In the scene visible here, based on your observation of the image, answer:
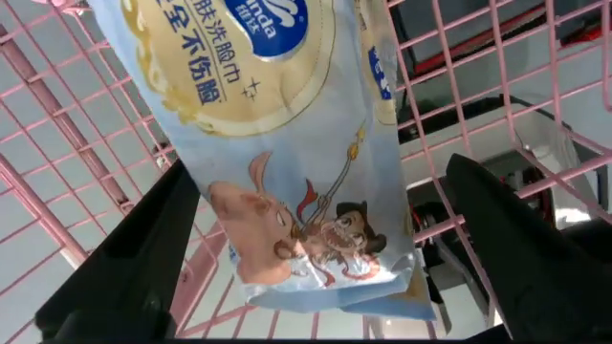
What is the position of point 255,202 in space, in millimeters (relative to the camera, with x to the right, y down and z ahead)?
(-15, 7, 99)

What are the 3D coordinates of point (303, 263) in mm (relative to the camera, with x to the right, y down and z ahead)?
(0, 28, 104)

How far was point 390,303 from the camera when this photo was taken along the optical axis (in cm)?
12.0

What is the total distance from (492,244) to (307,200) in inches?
2.41

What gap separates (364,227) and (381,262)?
14 mm

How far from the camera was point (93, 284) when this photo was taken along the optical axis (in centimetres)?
7.3

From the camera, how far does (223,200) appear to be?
100 mm

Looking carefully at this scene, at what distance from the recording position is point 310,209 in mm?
99

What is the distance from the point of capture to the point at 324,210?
0.098 metres

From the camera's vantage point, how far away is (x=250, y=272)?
0.359 ft

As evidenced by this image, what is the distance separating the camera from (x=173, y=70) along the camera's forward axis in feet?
0.278

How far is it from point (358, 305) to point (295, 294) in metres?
0.024

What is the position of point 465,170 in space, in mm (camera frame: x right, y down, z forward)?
(61, -3, 117)

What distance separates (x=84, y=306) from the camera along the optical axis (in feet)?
0.223

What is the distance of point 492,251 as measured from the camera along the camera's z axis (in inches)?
3.94

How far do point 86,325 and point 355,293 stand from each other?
8.1 cm
